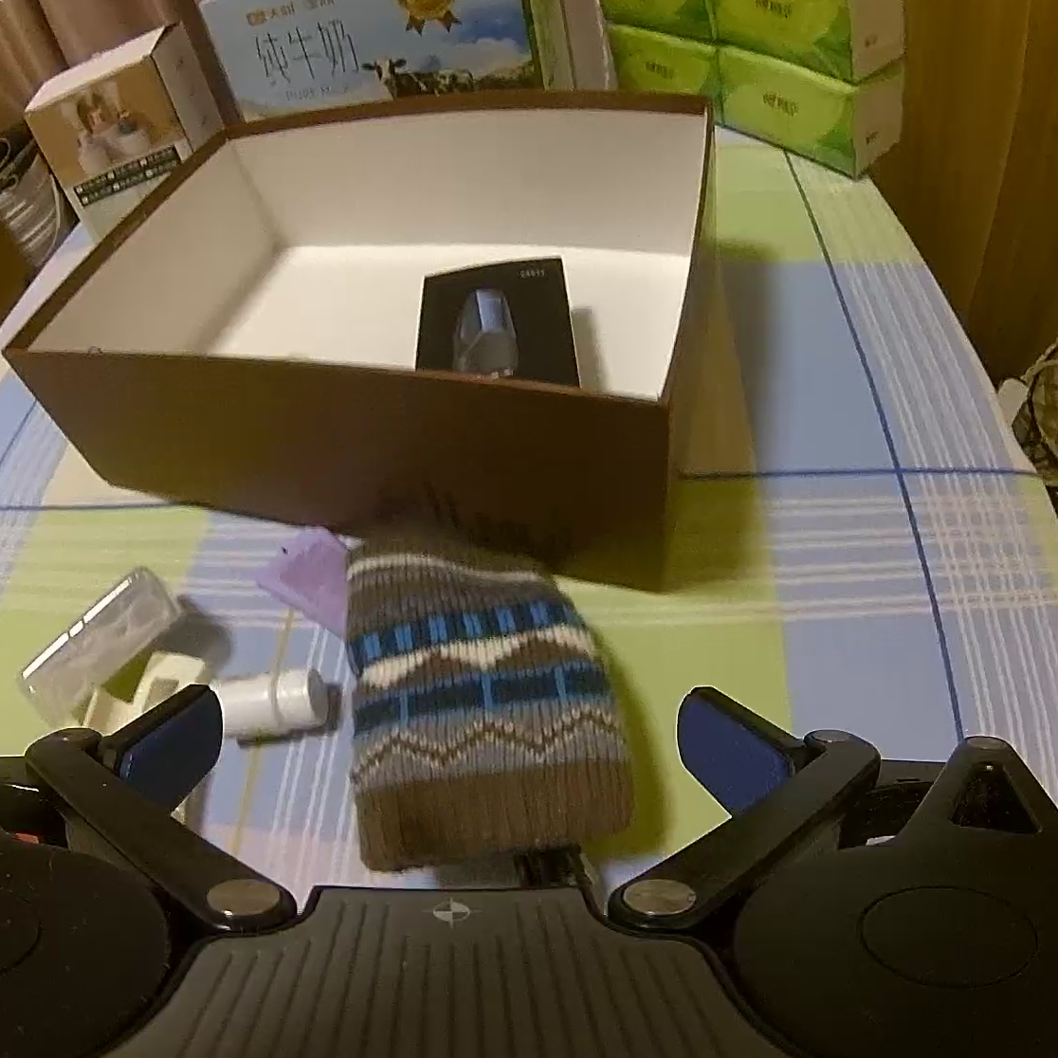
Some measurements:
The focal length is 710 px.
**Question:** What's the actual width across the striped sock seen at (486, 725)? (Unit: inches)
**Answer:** approximately 3.4 inches

